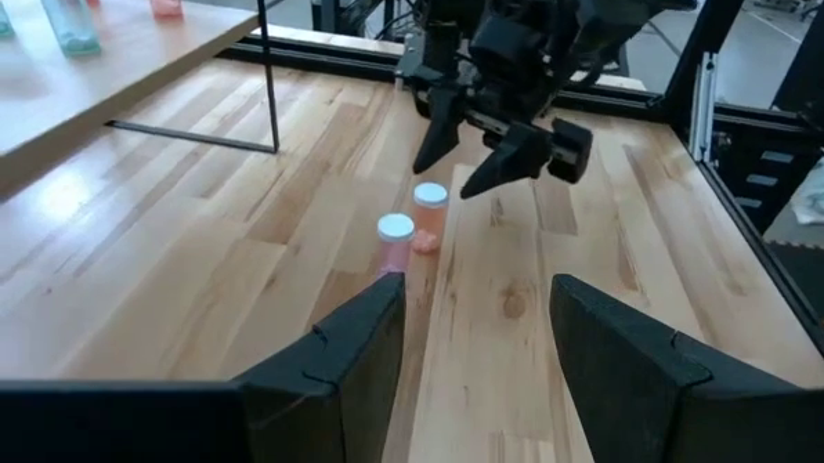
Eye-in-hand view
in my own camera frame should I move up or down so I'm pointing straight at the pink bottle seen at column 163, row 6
up
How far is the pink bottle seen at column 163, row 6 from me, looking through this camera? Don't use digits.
thirty-seven centimetres
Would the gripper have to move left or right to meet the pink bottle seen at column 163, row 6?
left
